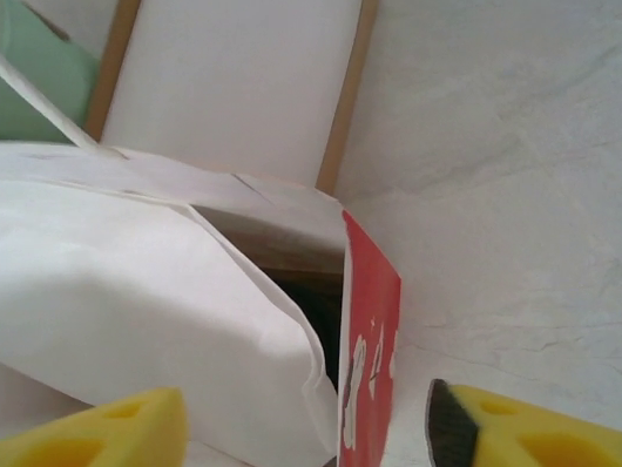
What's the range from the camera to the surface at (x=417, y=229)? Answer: 0.358 m
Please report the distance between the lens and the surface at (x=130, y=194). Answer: 0.176 m
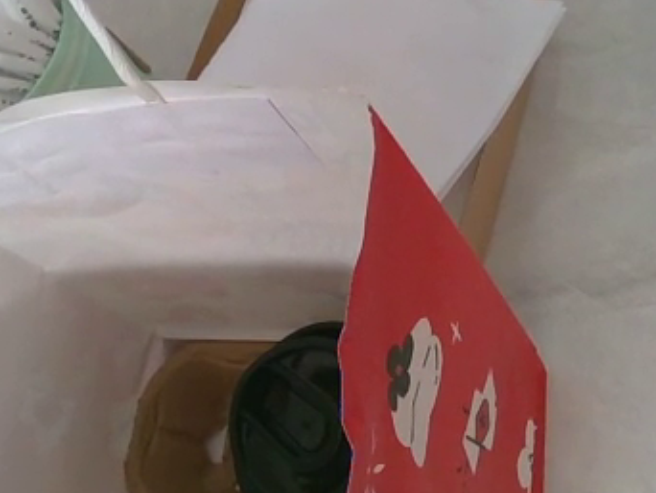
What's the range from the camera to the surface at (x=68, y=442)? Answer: 0.368 m
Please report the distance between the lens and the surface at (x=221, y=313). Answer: 0.391 m
